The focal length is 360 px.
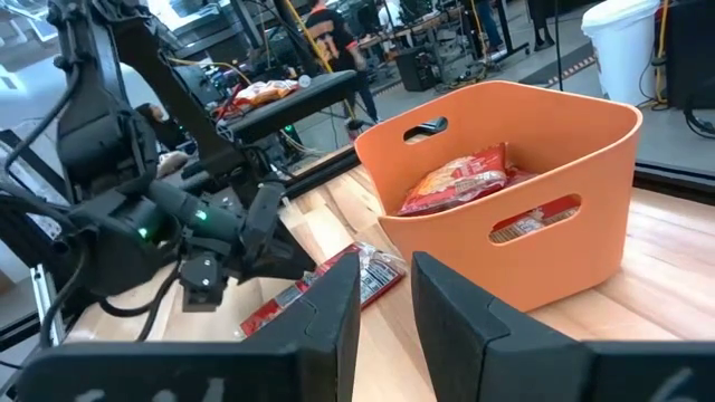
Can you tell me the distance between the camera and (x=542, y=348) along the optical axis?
46mm

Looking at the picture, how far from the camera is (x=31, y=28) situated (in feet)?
11.525

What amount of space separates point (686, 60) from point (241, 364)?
2469 millimetres

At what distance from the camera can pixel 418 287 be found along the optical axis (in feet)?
0.319

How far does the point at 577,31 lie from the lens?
3.572 m

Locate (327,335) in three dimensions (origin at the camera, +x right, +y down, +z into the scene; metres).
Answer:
(-0.005, 0.022, 0.060)

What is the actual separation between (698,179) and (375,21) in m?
3.823

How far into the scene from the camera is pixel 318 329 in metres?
0.061

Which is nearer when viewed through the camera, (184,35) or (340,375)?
(340,375)

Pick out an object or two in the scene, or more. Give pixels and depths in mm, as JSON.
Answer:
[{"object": "basket", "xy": [581, 239], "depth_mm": 250}, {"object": "lone packet", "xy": [382, 278], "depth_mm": 372}]

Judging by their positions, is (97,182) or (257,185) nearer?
(97,182)

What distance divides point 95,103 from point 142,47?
0.663 feet

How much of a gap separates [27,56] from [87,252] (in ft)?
15.501

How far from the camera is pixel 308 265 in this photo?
42.8cm

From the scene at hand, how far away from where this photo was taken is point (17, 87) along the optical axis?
3.597 metres

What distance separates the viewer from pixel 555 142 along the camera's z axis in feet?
1.014

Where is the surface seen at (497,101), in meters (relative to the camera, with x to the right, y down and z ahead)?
(0.150, -0.107, 0.380)

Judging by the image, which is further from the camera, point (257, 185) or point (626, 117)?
point (257, 185)
